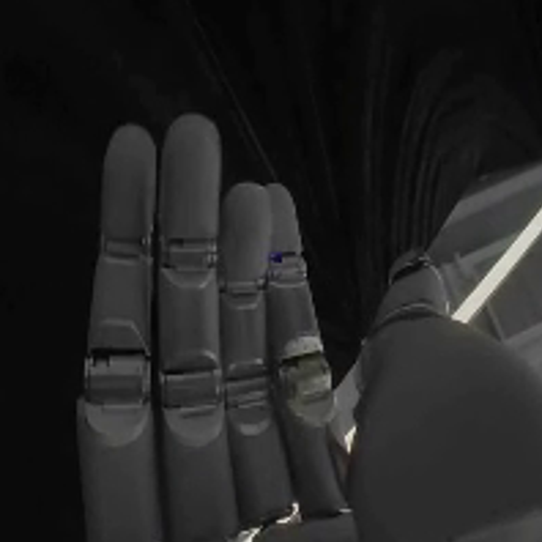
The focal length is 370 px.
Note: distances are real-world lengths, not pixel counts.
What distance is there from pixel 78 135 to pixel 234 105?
1.127 feet

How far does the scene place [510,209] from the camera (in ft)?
7.440

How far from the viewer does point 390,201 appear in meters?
1.046

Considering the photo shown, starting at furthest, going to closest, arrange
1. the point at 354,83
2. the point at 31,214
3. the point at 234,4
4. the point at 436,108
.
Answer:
the point at 436,108, the point at 354,83, the point at 234,4, the point at 31,214

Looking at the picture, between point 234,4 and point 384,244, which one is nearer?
point 234,4

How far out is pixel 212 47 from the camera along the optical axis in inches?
30.35

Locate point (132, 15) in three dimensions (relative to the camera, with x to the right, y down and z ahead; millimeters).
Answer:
(-294, -406, 672)

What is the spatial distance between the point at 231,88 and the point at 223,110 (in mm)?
43

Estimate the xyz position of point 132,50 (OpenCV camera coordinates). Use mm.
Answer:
(-294, -354, 697)

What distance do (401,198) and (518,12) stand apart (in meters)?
0.623

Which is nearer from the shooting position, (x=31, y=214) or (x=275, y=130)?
(x=31, y=214)

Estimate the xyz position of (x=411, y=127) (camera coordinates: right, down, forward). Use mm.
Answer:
(401, -346, 998)

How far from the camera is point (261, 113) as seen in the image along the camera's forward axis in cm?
84.4

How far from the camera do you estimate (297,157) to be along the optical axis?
90.8cm

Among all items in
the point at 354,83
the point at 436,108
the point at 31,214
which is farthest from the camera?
the point at 436,108

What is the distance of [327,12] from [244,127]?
0.925 feet

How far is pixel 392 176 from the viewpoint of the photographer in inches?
40.16

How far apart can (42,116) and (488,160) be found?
4.704 feet

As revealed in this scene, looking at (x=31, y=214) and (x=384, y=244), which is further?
(x=384, y=244)

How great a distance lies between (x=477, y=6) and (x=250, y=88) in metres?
0.694

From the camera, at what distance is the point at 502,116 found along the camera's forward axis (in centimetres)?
112.2

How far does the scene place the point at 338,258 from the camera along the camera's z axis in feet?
3.409

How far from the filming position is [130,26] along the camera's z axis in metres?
0.675
